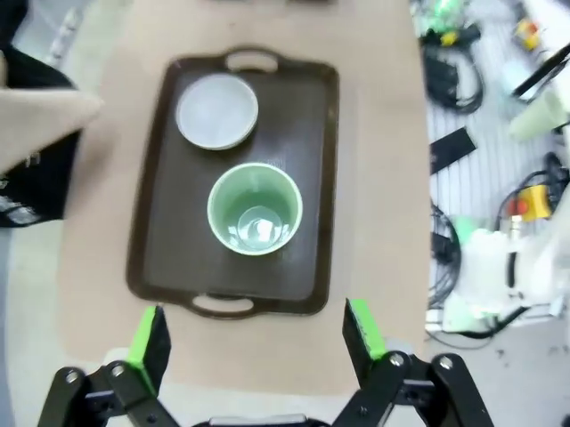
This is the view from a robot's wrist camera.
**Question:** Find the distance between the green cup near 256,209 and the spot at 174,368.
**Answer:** Around 265 millimetres.

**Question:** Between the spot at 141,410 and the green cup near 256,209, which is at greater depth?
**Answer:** The green cup near 256,209.

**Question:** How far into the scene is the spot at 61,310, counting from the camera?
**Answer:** Around 435 millimetres.

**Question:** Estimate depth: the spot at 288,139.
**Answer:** Around 480 millimetres.

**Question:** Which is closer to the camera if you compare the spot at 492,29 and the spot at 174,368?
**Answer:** The spot at 174,368.

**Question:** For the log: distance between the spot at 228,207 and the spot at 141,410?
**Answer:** Around 302 millimetres.

